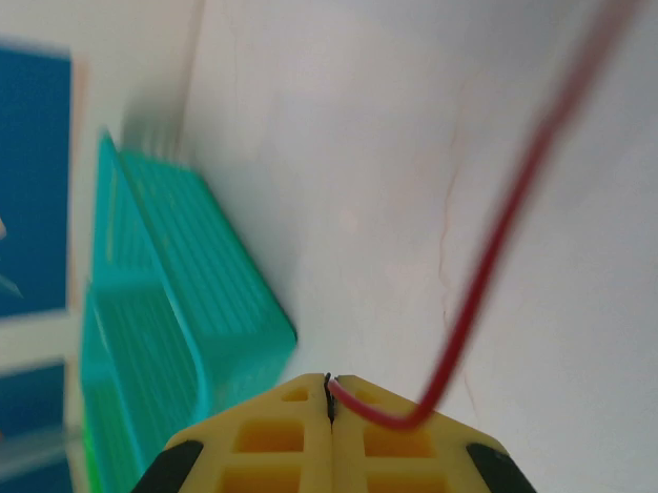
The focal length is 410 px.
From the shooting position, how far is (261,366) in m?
0.33

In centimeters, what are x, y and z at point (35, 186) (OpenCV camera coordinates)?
(-36.2, -7.4, 50.3)

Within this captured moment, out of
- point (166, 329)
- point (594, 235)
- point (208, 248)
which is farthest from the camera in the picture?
point (166, 329)

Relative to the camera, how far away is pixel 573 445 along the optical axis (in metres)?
0.19

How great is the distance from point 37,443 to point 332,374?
2.771ft

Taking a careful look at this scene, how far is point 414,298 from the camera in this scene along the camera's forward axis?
260 millimetres

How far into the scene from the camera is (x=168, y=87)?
50.6 cm

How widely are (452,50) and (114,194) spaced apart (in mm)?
435

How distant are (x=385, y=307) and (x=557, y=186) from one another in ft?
0.44

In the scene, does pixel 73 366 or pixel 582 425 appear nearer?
pixel 582 425

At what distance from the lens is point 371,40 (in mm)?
270

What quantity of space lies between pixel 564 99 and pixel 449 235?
0.09 metres

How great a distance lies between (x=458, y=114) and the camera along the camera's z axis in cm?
22.5

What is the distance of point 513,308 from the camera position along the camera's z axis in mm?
210

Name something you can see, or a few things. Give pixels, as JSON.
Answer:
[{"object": "red cable", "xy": [477, 281]}]

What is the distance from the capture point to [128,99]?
49.1 centimetres

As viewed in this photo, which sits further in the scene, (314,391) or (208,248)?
(208,248)

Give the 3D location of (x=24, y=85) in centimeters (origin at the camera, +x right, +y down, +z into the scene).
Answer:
(-32.0, -16.9, 42.9)
